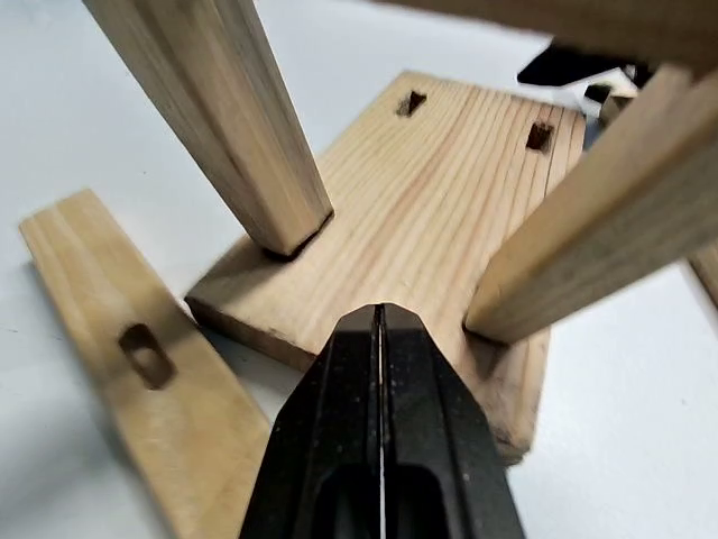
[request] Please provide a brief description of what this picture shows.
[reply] A black gripper is positioned in front of a partly assembled wooden structure, with two posts set into a board that has two open holes, and a slotted wooden strip lies to the left.
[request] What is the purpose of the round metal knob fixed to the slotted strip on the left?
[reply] There is no metal knob on the strip on the left; it has an elongated slot cut through it.
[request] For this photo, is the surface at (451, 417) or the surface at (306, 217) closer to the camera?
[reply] The surface at (451, 417)
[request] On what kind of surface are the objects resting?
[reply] A plain white surface.
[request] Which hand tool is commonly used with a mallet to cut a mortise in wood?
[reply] A chisel.
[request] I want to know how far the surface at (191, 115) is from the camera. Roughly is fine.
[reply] 9 cm
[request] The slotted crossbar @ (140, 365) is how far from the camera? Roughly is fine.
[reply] 12 cm
